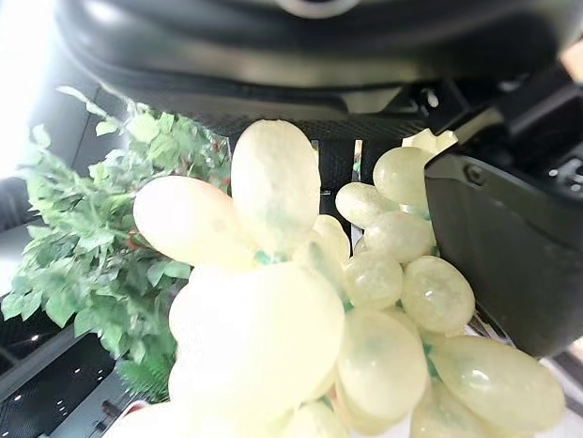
### Camera-to-pixel (363, 7) range? (in cm) Round it. Write numbers in words.
four centimetres

### Say the depth of pixel (268, 224). (in cm) Round it. Write numbers in words.
six centimetres

### How far is it from pixel (308, 344) over to pixel (268, 224)? (in cm) Round it. Write numbers in words.
three centimetres

### Could you estimate how far pixel (455, 39) is from the camera? (in cm) Round it. Write numbers in words.
four centimetres

### Does pixel (453, 373) fall at a range of less than 20 centimetres from the camera? (yes/no)
yes

### how far between pixel (516, 405) and pixel (455, 39)
(in cm) Round it. Write numbers in words.
eight centimetres

### Estimate the distance between the camera and pixel (503, 380). (in cm) Round it. Write numbers in words.
six centimetres

